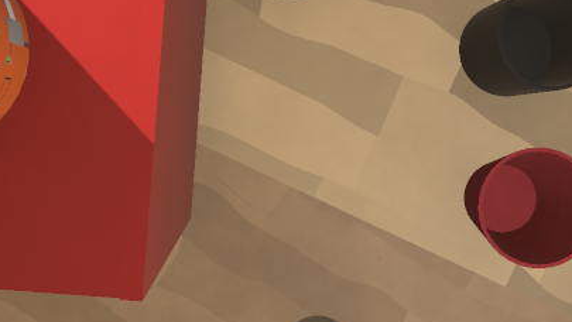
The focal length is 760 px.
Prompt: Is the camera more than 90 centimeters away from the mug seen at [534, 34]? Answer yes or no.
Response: No

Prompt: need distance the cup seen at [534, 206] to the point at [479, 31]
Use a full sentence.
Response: The actual distance between the cup seen at [534, 206] and the point at [479, 31] is close to 16.1 centimeters.

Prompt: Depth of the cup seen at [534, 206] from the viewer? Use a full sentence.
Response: The distance from the camera to the cup seen at [534, 206] is 65.6 centimeters.

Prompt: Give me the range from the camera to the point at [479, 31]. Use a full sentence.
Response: The point at [479, 31] sits 59.9 centimeters from the camera.

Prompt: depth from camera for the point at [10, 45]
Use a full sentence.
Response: The depth of the point at [10, 45] is 29.1 centimeters.

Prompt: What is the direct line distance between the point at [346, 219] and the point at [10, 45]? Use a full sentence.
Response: The vector from the point at [346, 219] to the point at [10, 45] has a length of 40.6 centimeters.

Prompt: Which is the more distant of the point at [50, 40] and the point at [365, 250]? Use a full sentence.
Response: Of the point at [50, 40] and the point at [365, 250], the one farther from the camera is the point at [365, 250].

